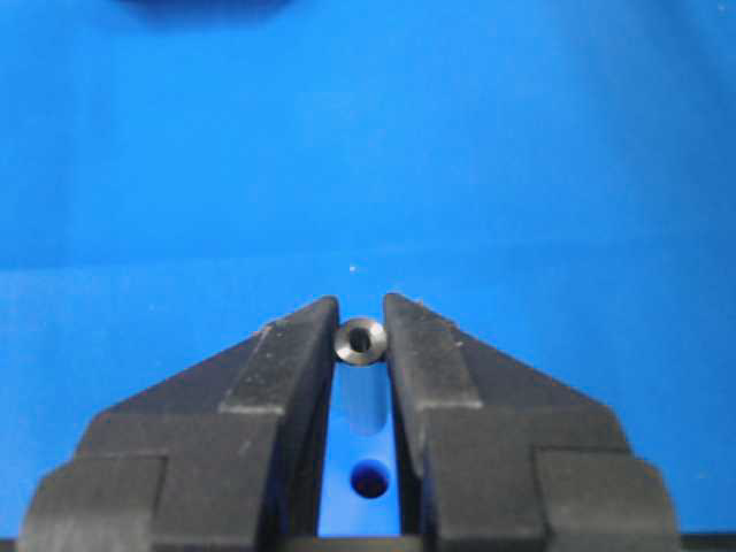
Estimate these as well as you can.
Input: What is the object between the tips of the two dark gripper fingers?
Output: It is a silvery metal shaft with a hole in its end.
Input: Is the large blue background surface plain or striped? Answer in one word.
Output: Plain
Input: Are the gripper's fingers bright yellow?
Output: No, they are black or dark grey.
Input: Give the 3D distance separating pixel (58,322) and the shaft @ (359,340). I need it in centimeters. Round it.
Output: 22 cm
